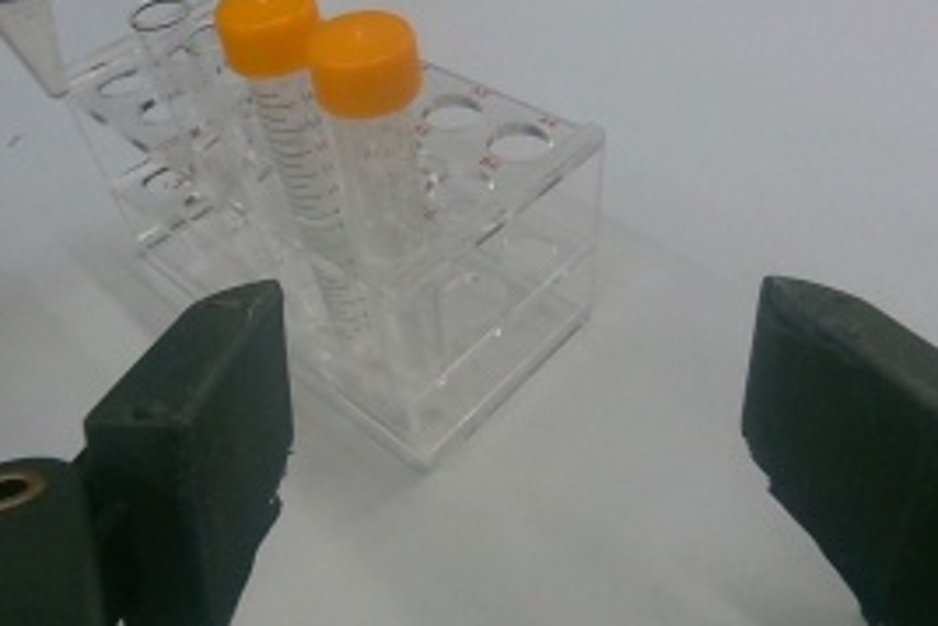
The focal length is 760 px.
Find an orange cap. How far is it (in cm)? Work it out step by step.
Position in the image: (358, 50)
Opposite edges: (314, 75), (417, 54)
Size in the image = √((417 − 314)² + (75 − 54)²) = 105 px
Real size ≈ 1.9 cm
Distance = focal length × real size ÷ size in the image = 760 × 1.9 ÷ 105 = 13.8 cm
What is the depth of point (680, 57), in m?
0.354
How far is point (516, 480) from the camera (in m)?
0.216
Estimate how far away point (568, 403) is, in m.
0.232
